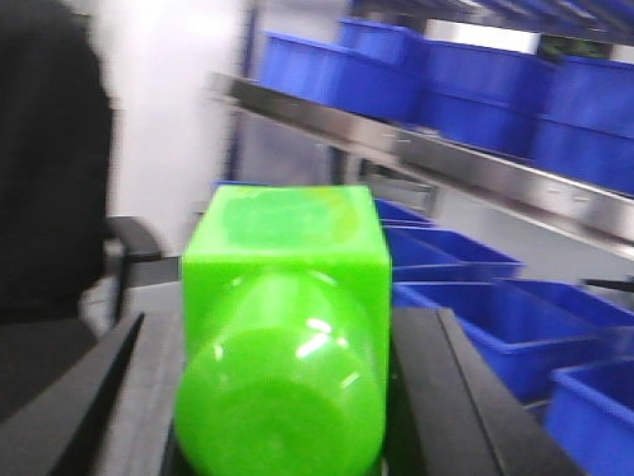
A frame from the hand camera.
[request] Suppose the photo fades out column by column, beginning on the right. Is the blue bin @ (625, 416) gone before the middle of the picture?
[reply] yes
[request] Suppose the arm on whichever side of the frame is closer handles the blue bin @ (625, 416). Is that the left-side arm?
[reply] no
